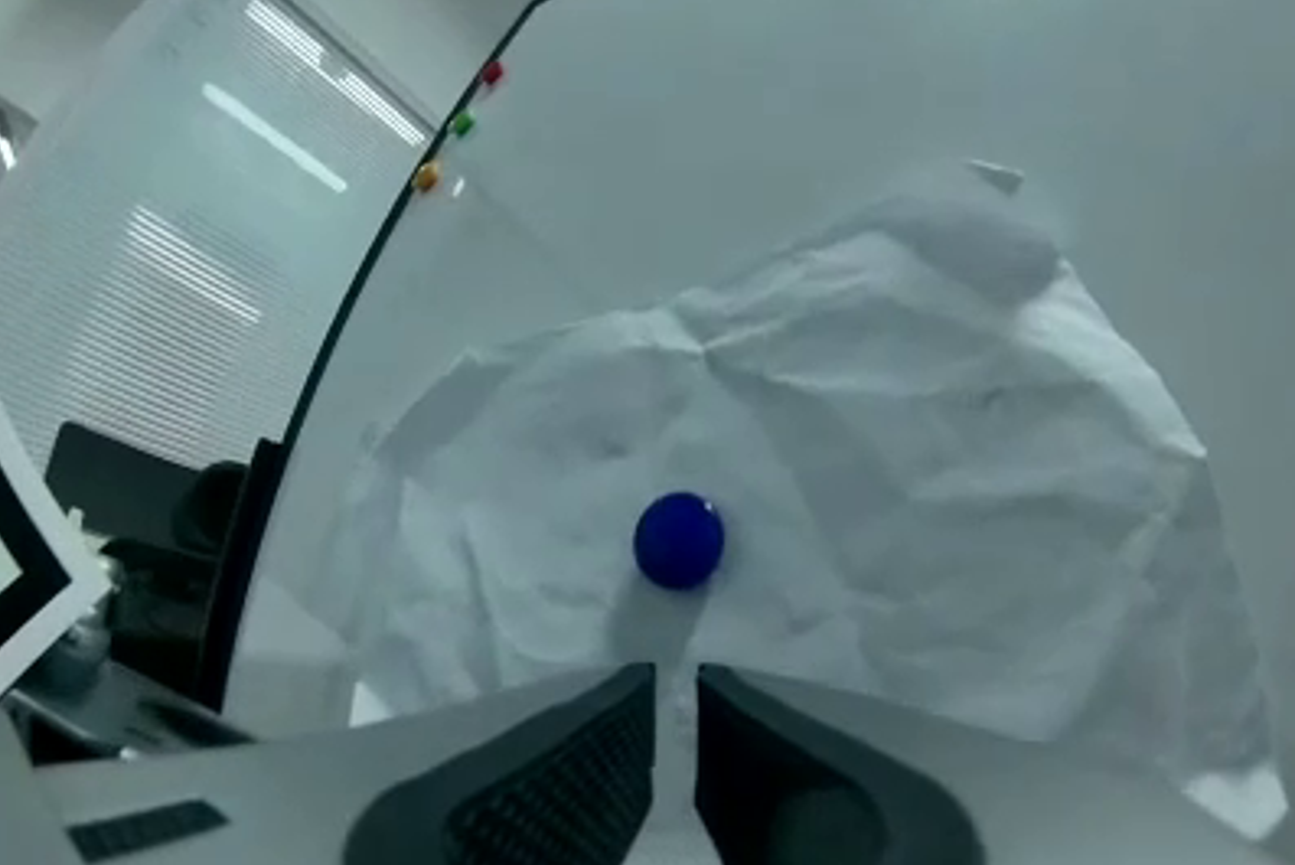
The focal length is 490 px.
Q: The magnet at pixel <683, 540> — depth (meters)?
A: The camera is 0.143 meters from the magnet at pixel <683, 540>.
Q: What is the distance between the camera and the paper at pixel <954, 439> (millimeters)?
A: 122 millimeters.
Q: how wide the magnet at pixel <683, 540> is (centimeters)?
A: Around 2.7 centimeters across.
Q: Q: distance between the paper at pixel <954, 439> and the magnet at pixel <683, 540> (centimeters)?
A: My estimate is 8.2 centimeters.
